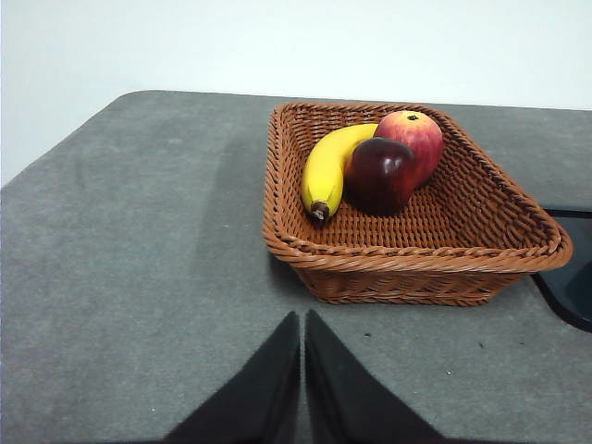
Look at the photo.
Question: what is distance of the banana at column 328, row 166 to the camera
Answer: 37.2cm.

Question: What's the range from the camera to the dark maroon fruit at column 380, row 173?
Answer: 35.4cm.

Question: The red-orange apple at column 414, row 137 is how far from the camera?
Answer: 38.9cm.

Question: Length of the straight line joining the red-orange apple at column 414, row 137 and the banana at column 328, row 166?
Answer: 8.7cm.

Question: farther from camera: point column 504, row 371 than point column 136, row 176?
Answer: No.

